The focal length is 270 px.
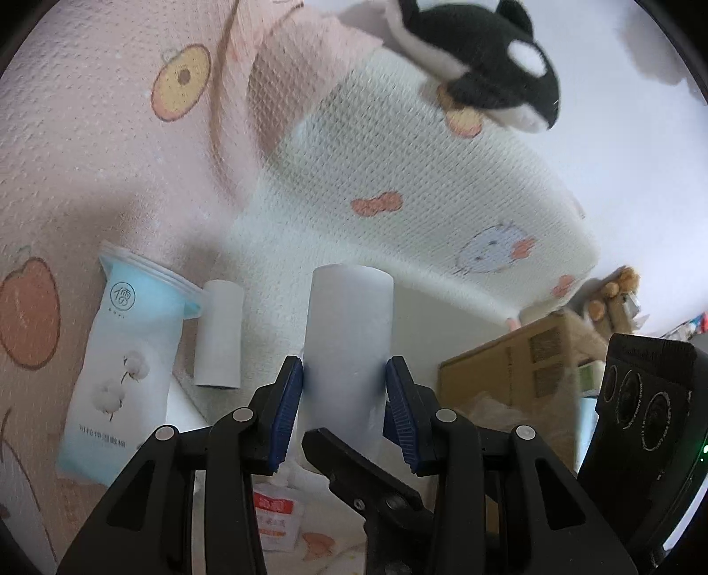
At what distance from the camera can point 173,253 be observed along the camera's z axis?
0.735ft

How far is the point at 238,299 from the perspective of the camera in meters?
0.24

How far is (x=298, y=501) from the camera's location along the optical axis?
0.21 metres

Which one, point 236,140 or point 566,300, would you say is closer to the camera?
point 236,140

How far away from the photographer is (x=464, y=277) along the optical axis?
16.48 inches

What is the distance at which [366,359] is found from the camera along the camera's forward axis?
114mm

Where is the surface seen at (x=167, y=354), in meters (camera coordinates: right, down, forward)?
(-0.130, 0.044, 0.160)

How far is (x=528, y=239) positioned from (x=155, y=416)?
1.508 feet

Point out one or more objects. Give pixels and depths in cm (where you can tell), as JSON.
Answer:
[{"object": "patterned blanket", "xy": [132, 177], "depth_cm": 15.1}, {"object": "black-and-white plush orca", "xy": [477, 66]}, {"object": "blue-and-white cotton pack", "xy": [123, 367], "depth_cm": 12.8}, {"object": "white paper roll", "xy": [349, 336], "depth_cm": 11.4}, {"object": "cardboard box", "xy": [508, 367], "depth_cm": 23.3}]

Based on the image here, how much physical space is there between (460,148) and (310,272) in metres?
0.22

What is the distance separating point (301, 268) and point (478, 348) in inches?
9.24

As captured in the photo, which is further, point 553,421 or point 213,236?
point 213,236

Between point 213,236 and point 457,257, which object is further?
point 457,257

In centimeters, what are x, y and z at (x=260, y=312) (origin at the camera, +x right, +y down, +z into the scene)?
(-9.5, 2.0, 28.2)

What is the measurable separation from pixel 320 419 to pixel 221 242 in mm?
240

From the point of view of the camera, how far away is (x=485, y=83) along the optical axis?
160 millimetres

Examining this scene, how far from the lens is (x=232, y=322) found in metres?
0.23

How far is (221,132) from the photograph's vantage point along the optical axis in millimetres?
196
